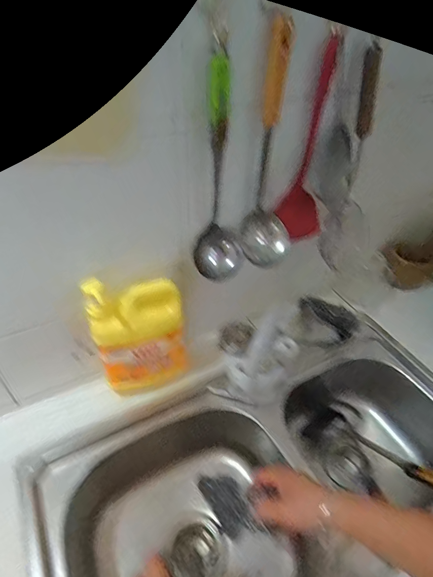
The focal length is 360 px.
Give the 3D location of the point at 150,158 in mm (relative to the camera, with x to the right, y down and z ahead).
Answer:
(-96, -189, 528)

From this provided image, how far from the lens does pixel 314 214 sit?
0.673 m

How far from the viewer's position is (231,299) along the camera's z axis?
30.97 inches

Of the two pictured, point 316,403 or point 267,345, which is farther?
point 316,403

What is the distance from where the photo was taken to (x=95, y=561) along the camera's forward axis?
610mm

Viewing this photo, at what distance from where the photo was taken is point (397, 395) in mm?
746

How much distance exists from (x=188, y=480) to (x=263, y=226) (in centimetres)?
51.9

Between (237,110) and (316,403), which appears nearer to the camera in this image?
(237,110)

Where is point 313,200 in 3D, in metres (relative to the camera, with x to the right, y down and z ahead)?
(0.174, -0.159, 0.654)

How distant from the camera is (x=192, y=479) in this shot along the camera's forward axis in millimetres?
727

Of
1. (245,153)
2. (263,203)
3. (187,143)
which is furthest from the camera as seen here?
(263,203)

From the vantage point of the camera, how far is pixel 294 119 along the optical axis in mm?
577

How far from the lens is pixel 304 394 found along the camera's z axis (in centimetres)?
77.2

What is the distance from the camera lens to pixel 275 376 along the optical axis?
2.260 ft

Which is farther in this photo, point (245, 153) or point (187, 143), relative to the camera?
point (245, 153)

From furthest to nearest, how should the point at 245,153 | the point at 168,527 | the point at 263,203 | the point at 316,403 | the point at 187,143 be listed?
the point at 316,403
the point at 168,527
the point at 263,203
the point at 245,153
the point at 187,143

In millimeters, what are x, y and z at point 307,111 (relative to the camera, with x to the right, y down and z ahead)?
(139, -273, 558)

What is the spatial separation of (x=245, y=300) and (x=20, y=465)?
1.637ft

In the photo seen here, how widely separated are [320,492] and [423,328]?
1.654 feet

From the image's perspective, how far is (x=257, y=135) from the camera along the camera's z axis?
537 millimetres

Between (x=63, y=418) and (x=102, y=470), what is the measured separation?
14.4 cm

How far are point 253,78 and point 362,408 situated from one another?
0.697 metres

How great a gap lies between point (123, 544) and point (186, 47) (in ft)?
2.558
